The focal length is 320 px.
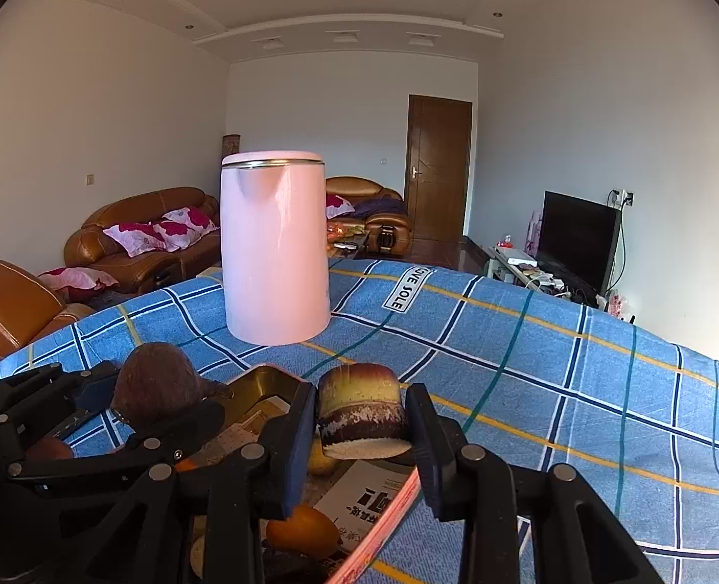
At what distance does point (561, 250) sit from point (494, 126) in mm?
2260

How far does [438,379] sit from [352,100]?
4315 millimetres

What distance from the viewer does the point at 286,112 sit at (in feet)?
12.314

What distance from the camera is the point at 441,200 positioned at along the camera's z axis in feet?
13.698

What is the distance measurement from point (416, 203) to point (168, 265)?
10.885 feet

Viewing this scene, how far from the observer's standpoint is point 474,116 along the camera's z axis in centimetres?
368.1

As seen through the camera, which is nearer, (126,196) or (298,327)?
(298,327)

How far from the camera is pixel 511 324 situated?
0.338 metres

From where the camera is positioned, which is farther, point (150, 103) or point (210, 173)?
point (210, 173)

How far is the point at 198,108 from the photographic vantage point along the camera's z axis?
3122mm

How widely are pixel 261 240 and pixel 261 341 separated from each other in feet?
0.380

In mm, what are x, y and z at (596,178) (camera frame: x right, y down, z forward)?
(1409, -704, 1389)

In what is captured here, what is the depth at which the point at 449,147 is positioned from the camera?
3.896m

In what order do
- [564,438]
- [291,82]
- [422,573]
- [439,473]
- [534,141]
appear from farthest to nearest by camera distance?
[291,82] > [534,141] > [564,438] > [422,573] > [439,473]

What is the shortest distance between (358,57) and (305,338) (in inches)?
176.84

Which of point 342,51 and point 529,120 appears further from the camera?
point 342,51

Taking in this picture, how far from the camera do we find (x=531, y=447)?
0.206 meters

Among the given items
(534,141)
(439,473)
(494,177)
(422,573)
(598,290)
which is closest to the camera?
(439,473)

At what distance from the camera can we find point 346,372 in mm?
112

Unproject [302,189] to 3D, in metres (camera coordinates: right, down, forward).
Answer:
(-0.059, -0.106, 0.309)

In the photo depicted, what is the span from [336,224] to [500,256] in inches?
64.10

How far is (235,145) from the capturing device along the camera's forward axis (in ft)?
12.794

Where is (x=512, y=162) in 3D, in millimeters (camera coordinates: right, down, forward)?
(1512, -1304, 2665)
